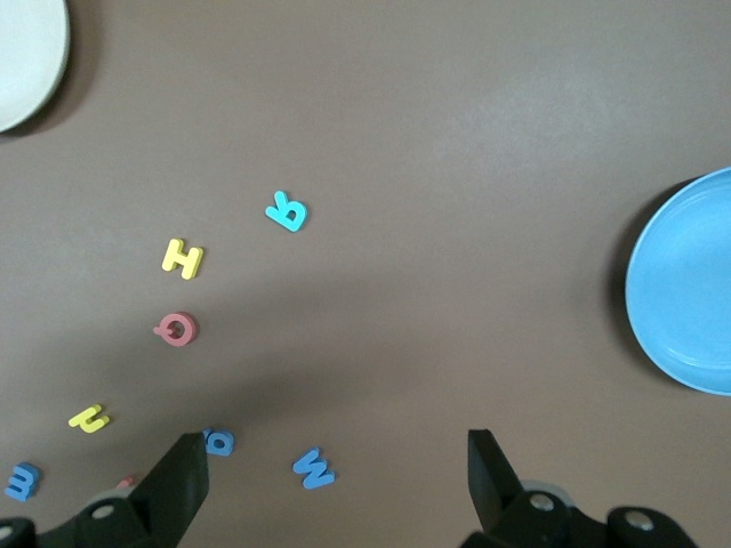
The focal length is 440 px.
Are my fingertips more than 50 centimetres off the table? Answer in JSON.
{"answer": false}
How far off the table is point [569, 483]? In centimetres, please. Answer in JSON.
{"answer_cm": 0}
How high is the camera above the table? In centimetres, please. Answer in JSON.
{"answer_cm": 41}
